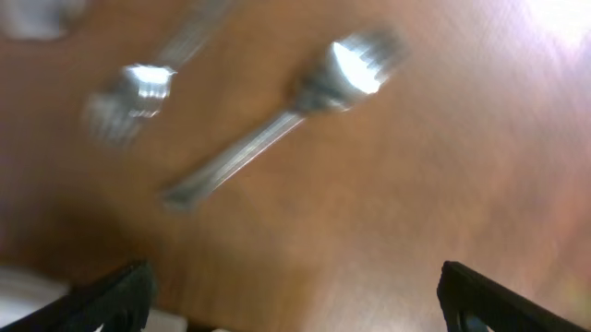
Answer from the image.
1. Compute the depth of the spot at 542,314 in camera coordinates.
6.1 centimetres
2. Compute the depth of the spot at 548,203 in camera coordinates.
19.3 centimetres
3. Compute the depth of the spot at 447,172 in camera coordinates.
19.2 centimetres
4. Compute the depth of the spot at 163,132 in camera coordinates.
19.7 centimetres
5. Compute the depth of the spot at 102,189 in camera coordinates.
21.4 centimetres
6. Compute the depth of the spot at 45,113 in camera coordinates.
19.9 centimetres
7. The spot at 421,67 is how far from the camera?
17.4 centimetres
